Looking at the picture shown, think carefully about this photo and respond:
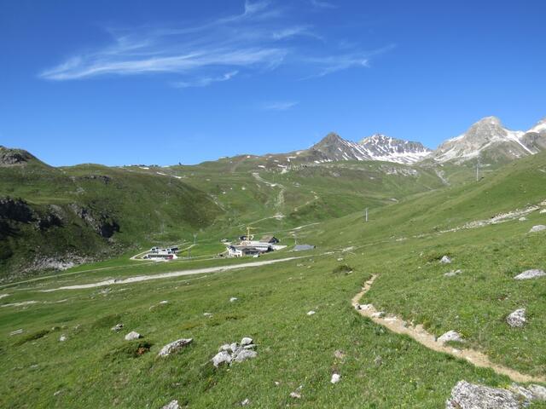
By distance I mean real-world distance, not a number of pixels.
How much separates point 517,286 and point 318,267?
137ft

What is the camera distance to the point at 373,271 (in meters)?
45.5

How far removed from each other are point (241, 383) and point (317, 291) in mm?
18946

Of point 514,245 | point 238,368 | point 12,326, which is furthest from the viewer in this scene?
point 12,326

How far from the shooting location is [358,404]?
1623cm

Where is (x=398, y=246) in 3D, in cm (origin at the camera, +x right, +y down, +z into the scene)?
(2555, 857, 7206)

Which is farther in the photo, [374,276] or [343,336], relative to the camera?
[374,276]

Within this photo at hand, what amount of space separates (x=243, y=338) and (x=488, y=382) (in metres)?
15.6

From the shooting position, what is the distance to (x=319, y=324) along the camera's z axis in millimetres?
26219

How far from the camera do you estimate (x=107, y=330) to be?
43.6 metres

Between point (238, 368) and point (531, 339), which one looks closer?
point (531, 339)

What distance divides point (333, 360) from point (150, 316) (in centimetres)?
3077

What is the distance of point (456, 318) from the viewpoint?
22.2 meters

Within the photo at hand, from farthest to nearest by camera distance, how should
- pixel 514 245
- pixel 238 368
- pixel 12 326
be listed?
pixel 12 326, pixel 514 245, pixel 238 368

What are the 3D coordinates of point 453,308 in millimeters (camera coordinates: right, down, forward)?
(11938, 6858, 23484)

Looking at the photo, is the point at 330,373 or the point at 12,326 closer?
the point at 330,373

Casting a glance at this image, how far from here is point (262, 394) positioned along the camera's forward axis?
1959cm

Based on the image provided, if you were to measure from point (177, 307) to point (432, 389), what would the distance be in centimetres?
3637

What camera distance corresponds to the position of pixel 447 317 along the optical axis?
22.6 meters

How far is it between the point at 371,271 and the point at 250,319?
19741 mm

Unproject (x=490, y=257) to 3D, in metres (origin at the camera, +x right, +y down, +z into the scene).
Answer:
(20.00, 4.91, 32.69)

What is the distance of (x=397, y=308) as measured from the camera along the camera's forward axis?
26.7 metres

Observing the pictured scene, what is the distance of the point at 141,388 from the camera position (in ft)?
78.8
